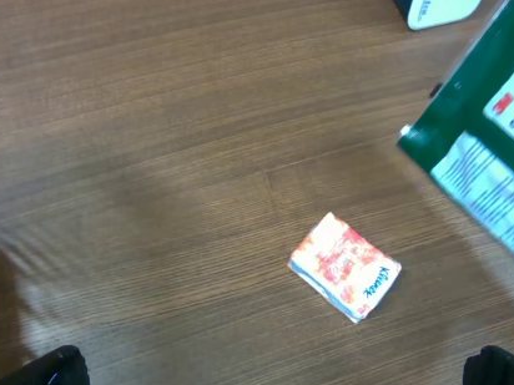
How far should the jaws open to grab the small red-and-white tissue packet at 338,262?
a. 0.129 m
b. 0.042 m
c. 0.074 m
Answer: c. 0.074 m
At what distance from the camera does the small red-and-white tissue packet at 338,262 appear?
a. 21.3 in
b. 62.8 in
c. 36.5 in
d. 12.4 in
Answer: d. 12.4 in
